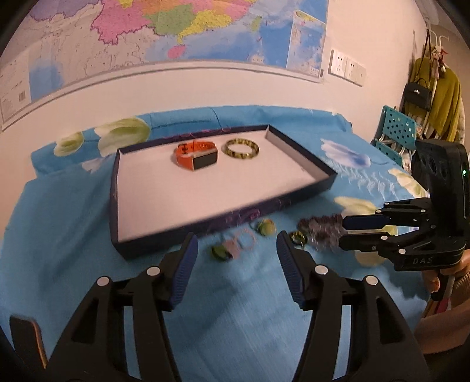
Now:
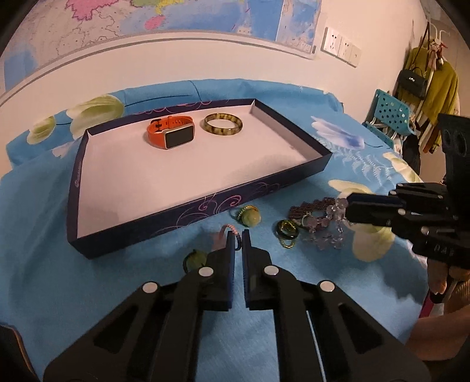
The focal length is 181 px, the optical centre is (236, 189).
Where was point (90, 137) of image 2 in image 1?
[121, 155]
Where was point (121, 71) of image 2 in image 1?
[146, 95]
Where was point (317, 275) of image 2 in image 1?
hidden
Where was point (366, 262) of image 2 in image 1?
[368, 267]
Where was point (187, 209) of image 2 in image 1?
[215, 221]
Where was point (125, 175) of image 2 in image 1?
[158, 191]
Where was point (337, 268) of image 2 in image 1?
[341, 271]
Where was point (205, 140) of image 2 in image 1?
[226, 162]
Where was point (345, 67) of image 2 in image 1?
[352, 87]
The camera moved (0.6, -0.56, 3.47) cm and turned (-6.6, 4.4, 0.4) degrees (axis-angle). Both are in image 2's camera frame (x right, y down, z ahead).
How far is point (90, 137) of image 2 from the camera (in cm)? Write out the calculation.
In image 1: (121, 155)
Lens distortion: too large to triangulate
Depth ≈ 19.0 cm
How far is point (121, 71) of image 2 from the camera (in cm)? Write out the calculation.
In image 1: (146, 95)
Lens distortion: too large to triangulate
Depth ≈ 23.1 cm
